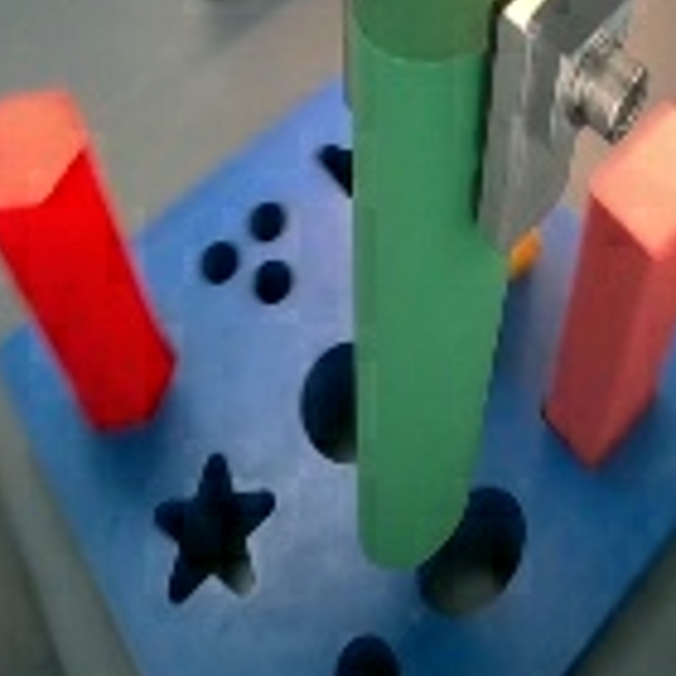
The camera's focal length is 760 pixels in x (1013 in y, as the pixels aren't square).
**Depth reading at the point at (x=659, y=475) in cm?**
28.3

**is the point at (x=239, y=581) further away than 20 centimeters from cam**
Yes

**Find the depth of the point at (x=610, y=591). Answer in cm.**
26.8

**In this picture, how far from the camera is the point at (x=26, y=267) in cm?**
24.9

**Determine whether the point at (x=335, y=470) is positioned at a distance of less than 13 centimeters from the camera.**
No

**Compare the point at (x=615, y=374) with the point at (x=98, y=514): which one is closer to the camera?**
point at (x=615, y=374)

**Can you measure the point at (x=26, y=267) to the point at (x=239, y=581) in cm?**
13.2

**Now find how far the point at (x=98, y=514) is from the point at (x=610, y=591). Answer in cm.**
19.3

